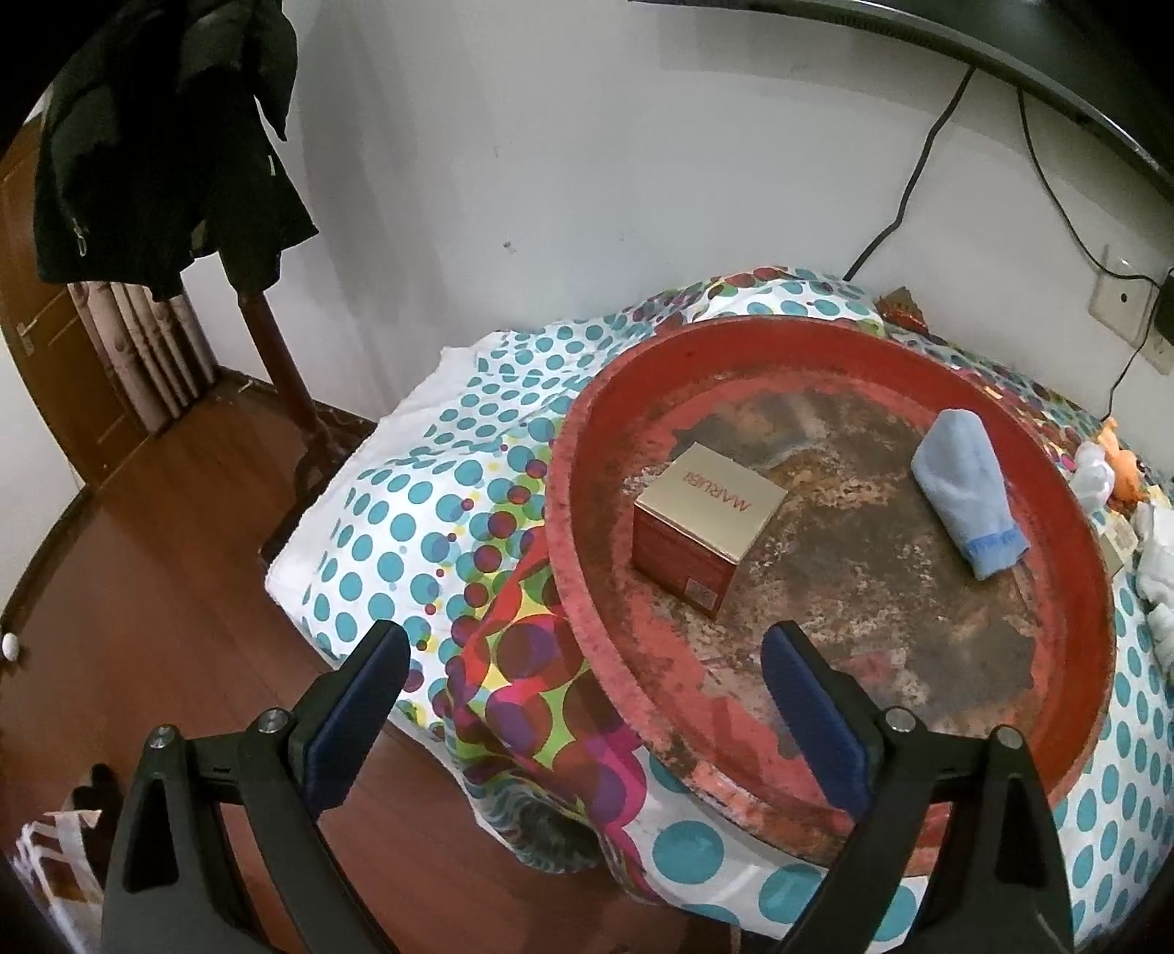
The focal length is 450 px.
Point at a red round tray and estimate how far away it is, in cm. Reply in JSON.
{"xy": [829, 409], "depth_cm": 26.6}
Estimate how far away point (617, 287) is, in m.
0.537
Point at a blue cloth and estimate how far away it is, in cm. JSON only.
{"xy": [955, 465], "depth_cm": 18.4}
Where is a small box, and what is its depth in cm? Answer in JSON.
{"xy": [698, 518], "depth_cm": 15.4}
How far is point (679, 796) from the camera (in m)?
0.128
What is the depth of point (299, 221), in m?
0.548
